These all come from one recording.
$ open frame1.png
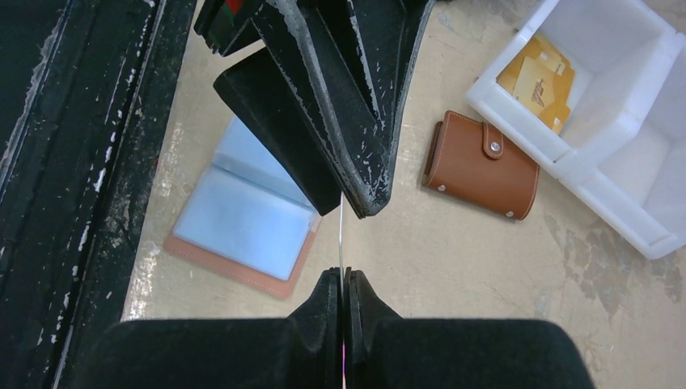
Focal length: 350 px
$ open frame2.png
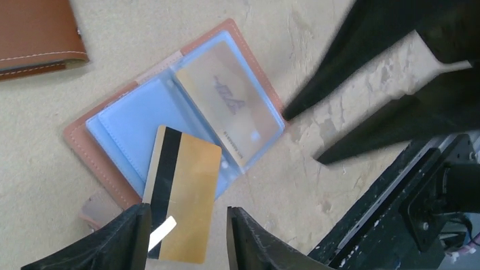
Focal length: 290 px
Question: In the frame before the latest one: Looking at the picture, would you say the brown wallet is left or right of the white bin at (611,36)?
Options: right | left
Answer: left

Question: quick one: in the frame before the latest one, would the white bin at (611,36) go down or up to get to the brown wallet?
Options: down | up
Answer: down

